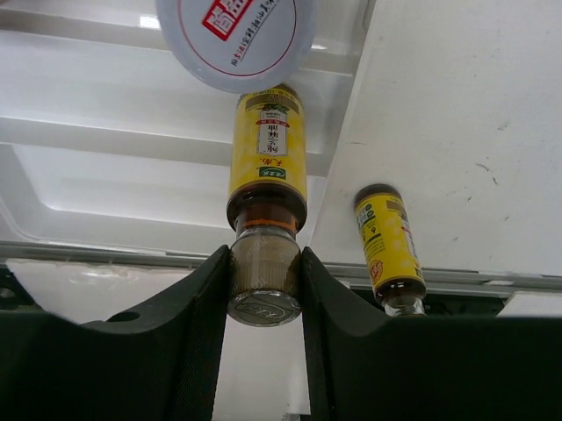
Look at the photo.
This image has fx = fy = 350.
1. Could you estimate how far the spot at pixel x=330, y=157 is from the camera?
Depth: 28.4 centimetres.
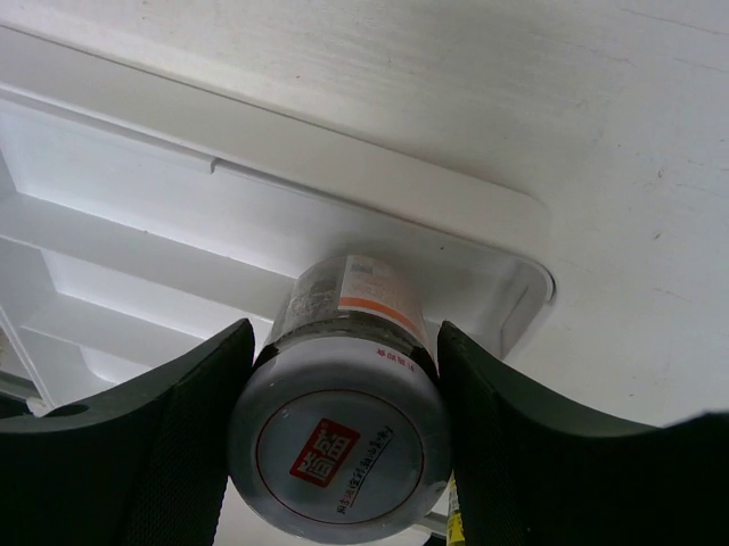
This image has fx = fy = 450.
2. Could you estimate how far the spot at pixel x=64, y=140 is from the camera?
Depth: 21.0 centimetres.
